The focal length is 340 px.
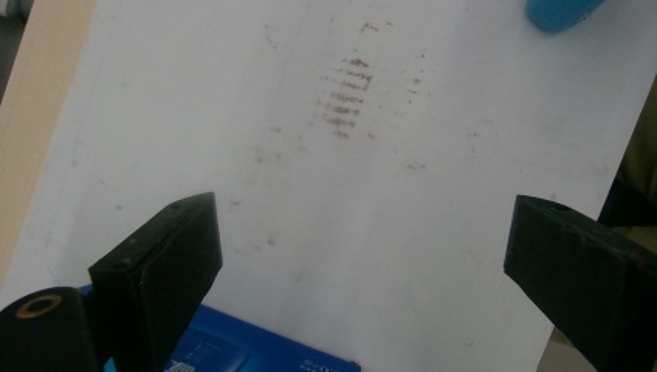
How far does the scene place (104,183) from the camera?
330 millimetres

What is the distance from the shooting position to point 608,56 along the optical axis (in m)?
0.29

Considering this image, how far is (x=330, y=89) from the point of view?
1.011 ft

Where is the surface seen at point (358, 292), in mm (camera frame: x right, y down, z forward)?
(27, 96, 307)

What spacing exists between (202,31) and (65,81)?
14.9 cm

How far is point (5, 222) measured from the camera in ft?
1.12

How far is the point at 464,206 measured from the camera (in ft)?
0.98

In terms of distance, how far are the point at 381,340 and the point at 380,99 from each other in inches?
8.58

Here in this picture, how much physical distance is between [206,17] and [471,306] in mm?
362

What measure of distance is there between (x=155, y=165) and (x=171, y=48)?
0.11 meters

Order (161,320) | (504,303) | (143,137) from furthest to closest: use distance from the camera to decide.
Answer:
(143,137) → (504,303) → (161,320)

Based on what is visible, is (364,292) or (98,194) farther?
(98,194)

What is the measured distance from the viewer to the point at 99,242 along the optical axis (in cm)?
33.2

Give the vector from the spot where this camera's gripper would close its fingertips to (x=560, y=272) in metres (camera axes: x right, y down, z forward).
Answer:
(0.041, 0.011, -0.041)

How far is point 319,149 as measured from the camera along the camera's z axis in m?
0.31

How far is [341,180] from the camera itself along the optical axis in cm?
30.8

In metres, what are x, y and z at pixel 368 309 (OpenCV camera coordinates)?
(0.035, 0.112, 0.306)

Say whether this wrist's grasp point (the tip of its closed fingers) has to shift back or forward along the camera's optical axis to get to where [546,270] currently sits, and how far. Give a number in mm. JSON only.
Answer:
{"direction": "back", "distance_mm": 36}

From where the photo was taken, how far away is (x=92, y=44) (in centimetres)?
33.0

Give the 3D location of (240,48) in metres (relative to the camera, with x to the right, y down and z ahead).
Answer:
(-0.083, -0.130, 0.316)

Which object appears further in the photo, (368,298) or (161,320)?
(368,298)

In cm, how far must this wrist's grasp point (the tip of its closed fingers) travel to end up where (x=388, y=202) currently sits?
19.5

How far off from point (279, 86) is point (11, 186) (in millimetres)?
295

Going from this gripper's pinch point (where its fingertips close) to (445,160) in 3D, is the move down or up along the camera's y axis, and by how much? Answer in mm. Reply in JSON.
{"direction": "up", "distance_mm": 31}

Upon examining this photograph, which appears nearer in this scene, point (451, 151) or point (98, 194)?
point (451, 151)

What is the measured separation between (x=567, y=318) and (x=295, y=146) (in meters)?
0.26

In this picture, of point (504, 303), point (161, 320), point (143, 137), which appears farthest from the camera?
point (143, 137)
